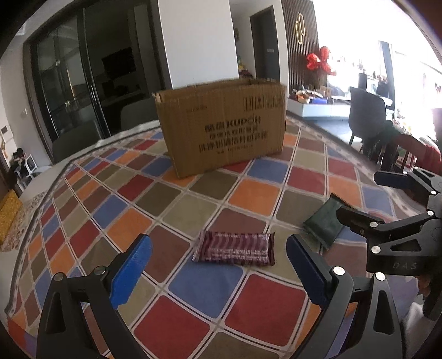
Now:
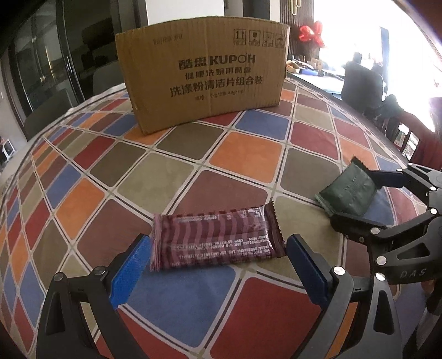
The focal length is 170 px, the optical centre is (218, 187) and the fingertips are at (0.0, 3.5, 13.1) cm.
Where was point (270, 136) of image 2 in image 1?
[271, 180]
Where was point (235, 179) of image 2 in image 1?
[245, 214]
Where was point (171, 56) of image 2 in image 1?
[199, 122]
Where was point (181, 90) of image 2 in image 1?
[206, 146]
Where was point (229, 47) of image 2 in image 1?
[241, 113]
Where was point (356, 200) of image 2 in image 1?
[332, 225]
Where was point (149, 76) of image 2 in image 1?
[183, 137]
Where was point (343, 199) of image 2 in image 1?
[321, 225]
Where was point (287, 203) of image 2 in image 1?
[279, 229]
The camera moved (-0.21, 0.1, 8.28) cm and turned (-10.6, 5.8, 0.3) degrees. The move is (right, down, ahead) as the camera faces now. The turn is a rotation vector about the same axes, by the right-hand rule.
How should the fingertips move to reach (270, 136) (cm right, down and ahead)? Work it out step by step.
Match in image 1: (271, 180)
Lens distortion: too large to triangulate
Depth ≈ 20.4 cm
Right of the camera ≈ 6.6 cm
Down from the camera ≈ -6.7 cm
From the fingertips = (right, down, depth) − fingertips = (6.6, -6.7, 20.4) − (0.0, 3.5, 13.1) = (6.6, -10.2, 7.3) cm
If I closed now, would that point be between the fingertips? no
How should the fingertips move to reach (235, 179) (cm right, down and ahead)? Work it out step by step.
Match in image 1: (245, 214)
Lens distortion: small
With the camera's turn undone = (245, 214) rotated by (10.6, -5.8, -0.3) degrees = (227, 182)
Parallax in x = 227 − 235 = -8 px, too small to triangulate
Depth ≈ 16.1 cm
Right of the camera = (x − centre x) × depth / focal length = (235 − 218) × 16.1 / 170 = 1.6 cm
Down from the camera = (y − centre y) × depth / focal length = (179 − 187) × 16.1 / 170 = -0.8 cm
From the fingertips = (right, down, depth) − fingertips = (1.6, -0.8, 16.1) − (0.0, 3.5, 13.1) = (1.6, -4.3, 3.0) cm
If I closed now, would that point be between the fingertips? no
